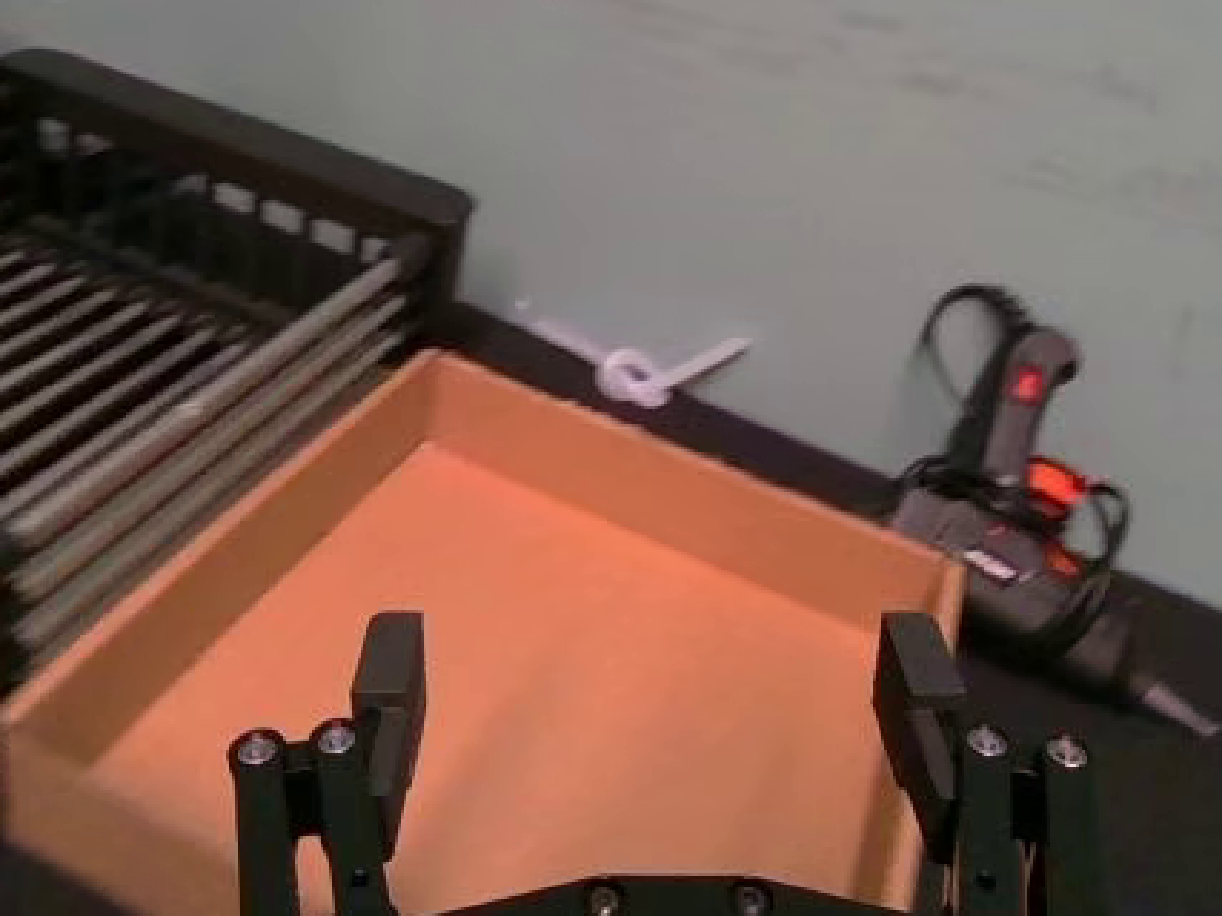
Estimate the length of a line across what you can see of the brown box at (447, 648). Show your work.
Actual size ≈ 25.7 cm
Edges: (25, 685), (961, 605)
Size in the image = √((961 - 25)² + (685 - 605)²) = 939 px
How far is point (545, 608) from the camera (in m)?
0.366
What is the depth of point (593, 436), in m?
0.400
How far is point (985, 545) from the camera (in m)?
0.378
